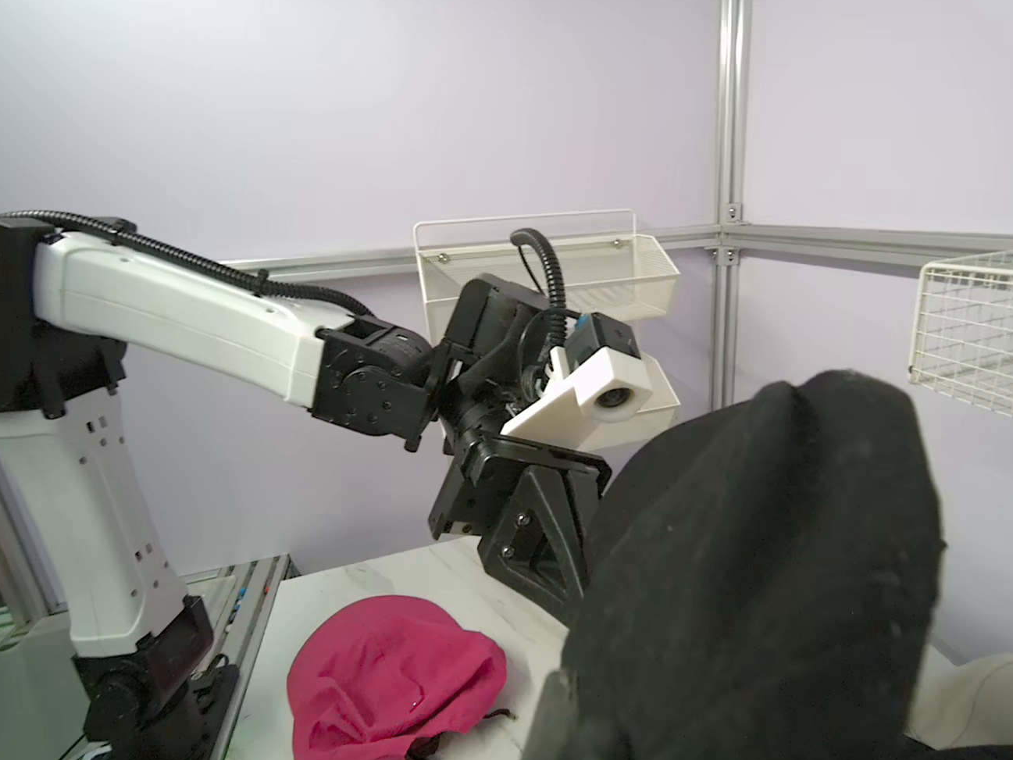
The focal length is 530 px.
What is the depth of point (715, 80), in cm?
77.9
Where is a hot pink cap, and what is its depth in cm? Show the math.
Location: (396, 679)
Edges: (290, 703), (501, 651)
Size in pixels = sqrt((501 - 290)**2 + (703 - 651)**2) = 217 px
Actual size ~ 21.5 cm
Distance = focal length * actual size / size in pixels = 530 * 21.5 / 217 = 52.5 cm
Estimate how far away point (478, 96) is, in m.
0.69
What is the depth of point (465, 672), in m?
0.51
